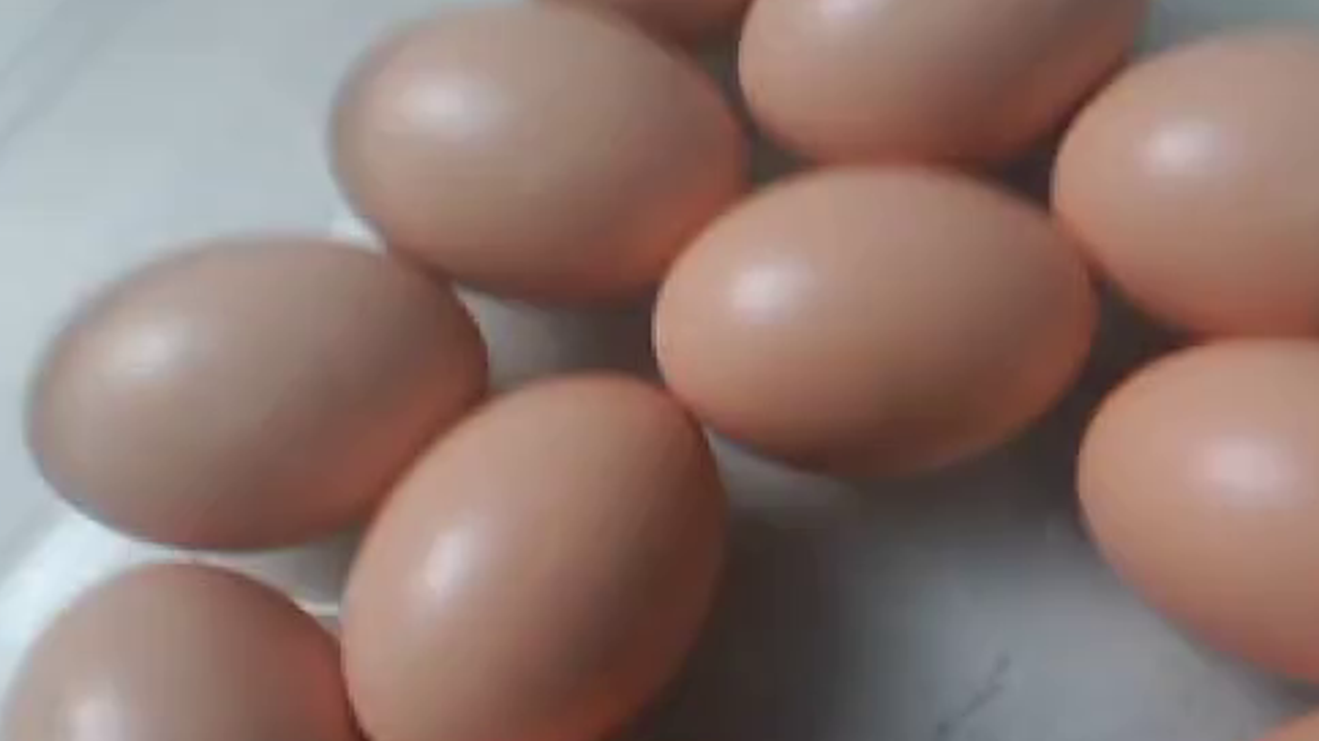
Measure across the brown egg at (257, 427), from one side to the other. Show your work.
True span ≈ 3.8 cm
Edge pixels: (257, 241), (257, 546)
Apparent span = 546 - 241 = 305 px
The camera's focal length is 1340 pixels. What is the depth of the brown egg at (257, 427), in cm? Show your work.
Distance = focal length × true span / apparent span = 1340 × 3.8 / 305 = 16.7 cm
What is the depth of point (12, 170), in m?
0.23
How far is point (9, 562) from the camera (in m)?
0.21
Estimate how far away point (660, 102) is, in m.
0.17
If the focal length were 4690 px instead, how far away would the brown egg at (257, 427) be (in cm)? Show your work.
Distance = focal length × true span / apparent span = 4690 × 3.8 / 305 = 58.4 cm
